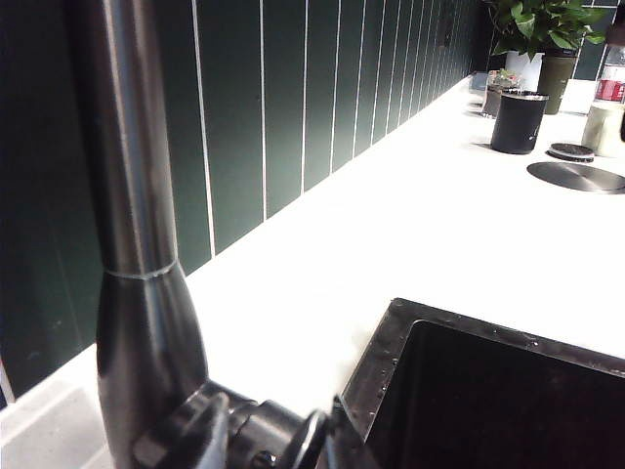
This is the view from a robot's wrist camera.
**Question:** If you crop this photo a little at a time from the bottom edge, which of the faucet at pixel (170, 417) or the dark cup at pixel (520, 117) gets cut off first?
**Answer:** the faucet

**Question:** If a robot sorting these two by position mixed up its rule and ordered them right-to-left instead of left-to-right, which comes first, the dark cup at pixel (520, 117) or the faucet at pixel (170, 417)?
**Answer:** the dark cup

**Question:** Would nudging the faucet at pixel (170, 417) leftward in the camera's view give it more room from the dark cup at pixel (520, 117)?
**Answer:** yes

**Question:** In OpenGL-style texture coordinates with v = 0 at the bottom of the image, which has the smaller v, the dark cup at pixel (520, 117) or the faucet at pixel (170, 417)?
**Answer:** the faucet

